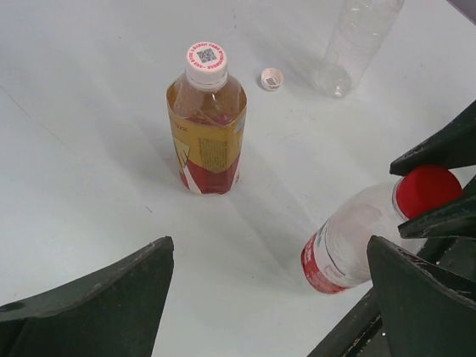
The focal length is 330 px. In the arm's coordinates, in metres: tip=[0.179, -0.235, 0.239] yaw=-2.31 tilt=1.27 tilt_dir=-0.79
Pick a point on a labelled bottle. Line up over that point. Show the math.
Labelled bottle: at (348, 246)
Going straight down, the gripper lands at: (238, 301)
Error right in the image: about 0.068 m
Error up in the image: about 0.022 m
Image right, in the arm's axes = (cos(yaw), sin(yaw)) = (cos(-2.31), sin(-2.31)) = (-0.674, -0.739)
Image up, in the arm's axes = (-sin(yaw), cos(yaw)) = (0.739, -0.674)
Move = error right * image right + error up * image up = 0.068 * (-0.674, -0.739) + 0.022 * (0.739, -0.674) = (-0.030, -0.065) m
Goal = tip + move = (0.179, -0.235) + (-0.030, -0.065) = (0.149, -0.300) m
Length of the move = sqrt((-0.030)^2 + (-0.065)^2) = 0.072 m
Lined up before moving (within 0.02 m)? 0.072 >= 0.02, so no
